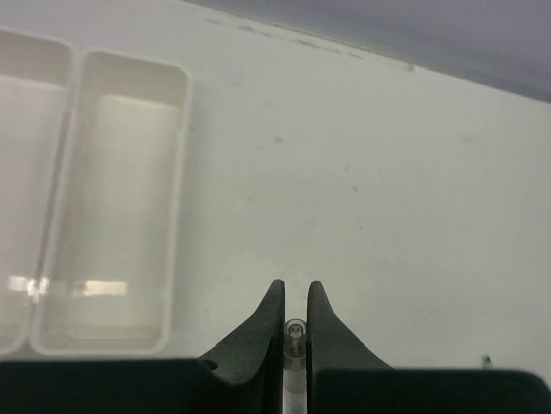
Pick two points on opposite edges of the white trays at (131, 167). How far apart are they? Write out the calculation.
Physical size ≈ 27.2 cm
Edges: (97, 350), (151, 61)
Apparent size = √((151 - 97)² + (350 - 61)²) = 294 px
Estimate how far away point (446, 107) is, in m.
0.564
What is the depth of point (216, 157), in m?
0.433
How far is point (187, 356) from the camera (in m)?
0.082
